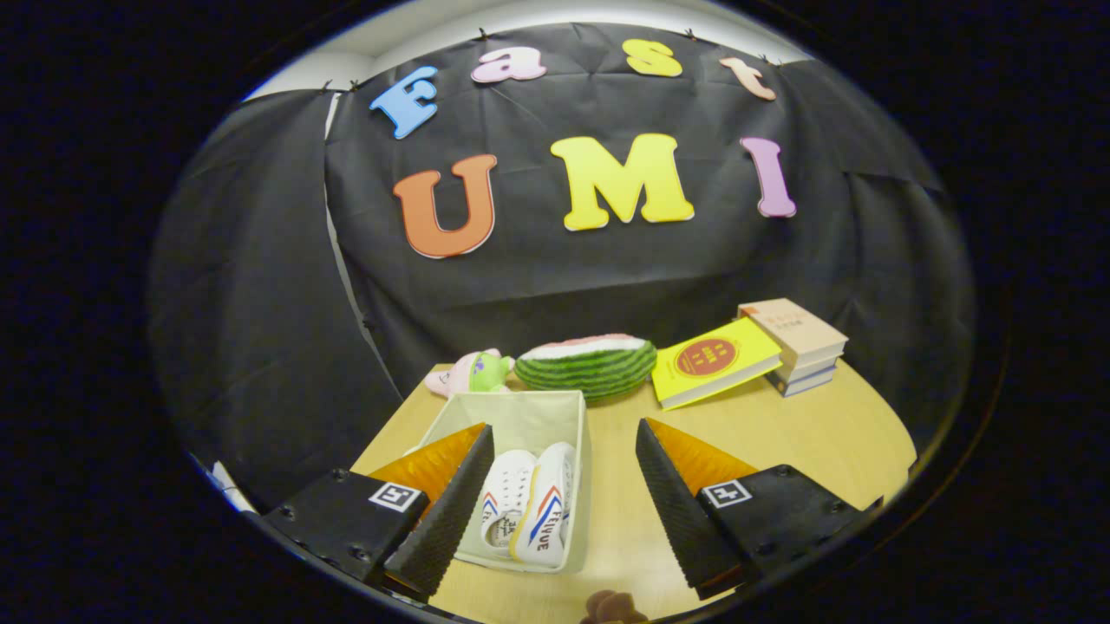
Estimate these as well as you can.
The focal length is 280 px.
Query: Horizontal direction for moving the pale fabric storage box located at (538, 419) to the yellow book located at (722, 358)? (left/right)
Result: right
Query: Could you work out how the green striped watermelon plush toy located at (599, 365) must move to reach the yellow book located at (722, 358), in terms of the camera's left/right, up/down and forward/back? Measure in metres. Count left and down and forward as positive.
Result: [-0.263, -0.002, 0.006]
